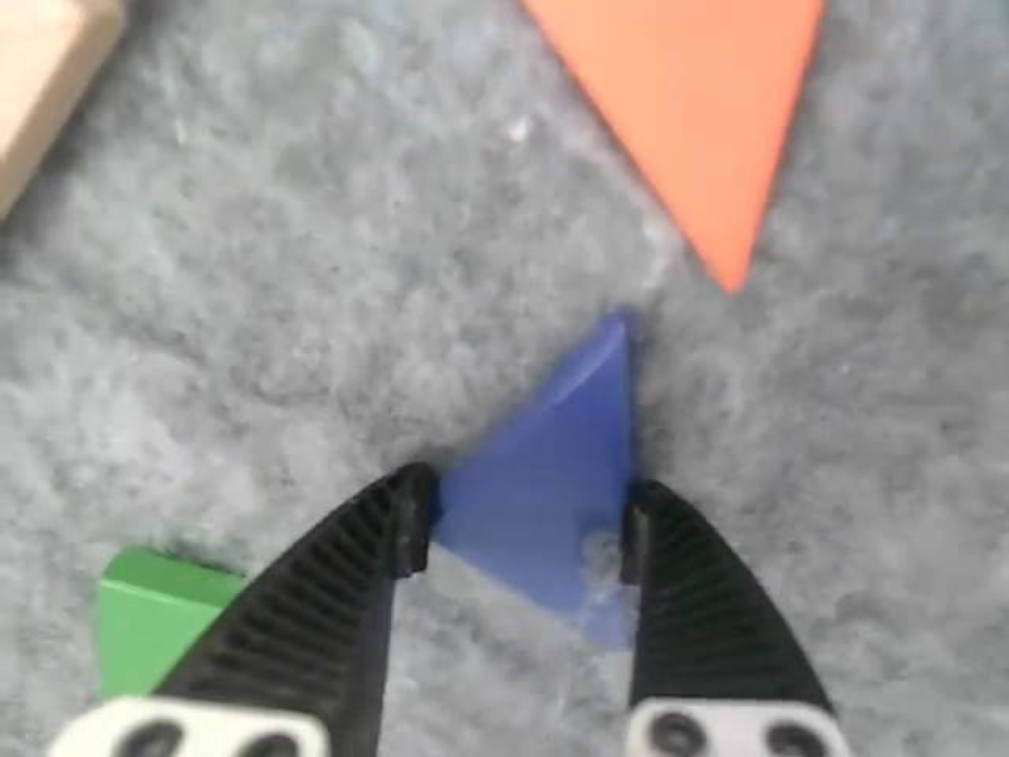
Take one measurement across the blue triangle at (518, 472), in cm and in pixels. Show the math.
True span ≈ 3.1 cm
Opposite edges: (450, 468), (631, 479)
Apparent span = sqrt((631 - 450)^2 + (479 - 468)^2) = 181 px
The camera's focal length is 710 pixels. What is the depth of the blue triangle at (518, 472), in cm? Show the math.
Depth = focal length * true span / apparent span = 710 * 3.1 / 181 = 12.2 cm
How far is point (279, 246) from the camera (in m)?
0.109
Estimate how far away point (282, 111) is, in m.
0.101
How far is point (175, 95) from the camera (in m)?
0.101
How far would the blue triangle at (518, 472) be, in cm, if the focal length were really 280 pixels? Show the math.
Depth = focal length * true span / apparent span = 280 * 3.1 / 181 = 4.8 cm
